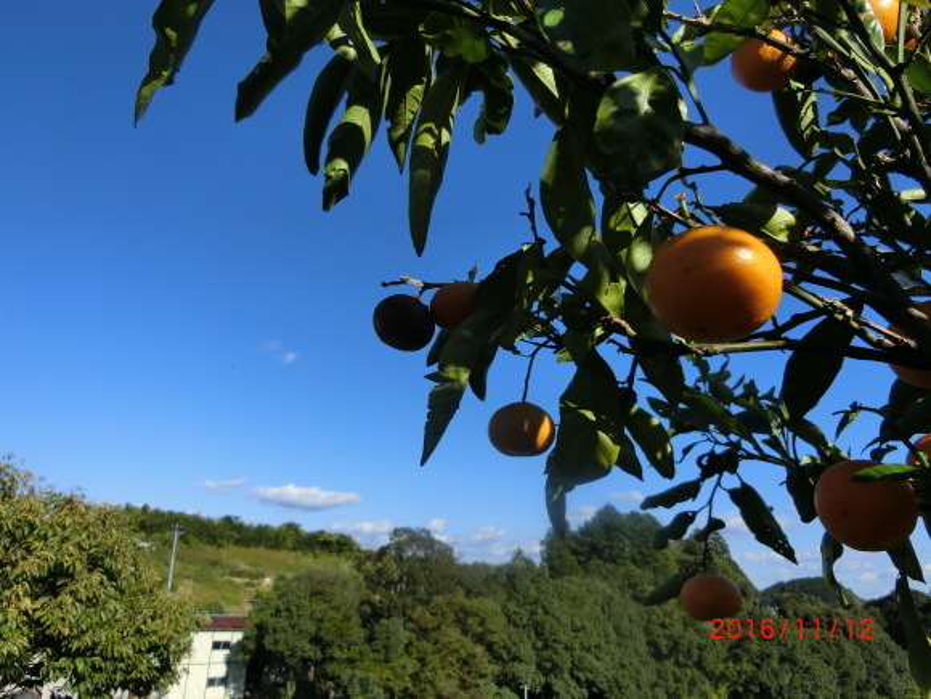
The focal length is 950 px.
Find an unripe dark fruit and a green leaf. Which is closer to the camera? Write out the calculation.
Unripe dark fruit: at (403, 323), depth ≈ 71.6 cm
Green leaf: at (471, 349), depth ≈ 50.0 cm
Depths: 50.0 < 71.6
Closer to the camera: green leaf
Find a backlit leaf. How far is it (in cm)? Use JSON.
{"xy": [432, 147], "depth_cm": 50.3}
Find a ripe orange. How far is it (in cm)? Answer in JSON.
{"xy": [713, 283], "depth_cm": 43.8}
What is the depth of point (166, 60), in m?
0.435
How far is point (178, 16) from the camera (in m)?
0.429
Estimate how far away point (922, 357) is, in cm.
50.3
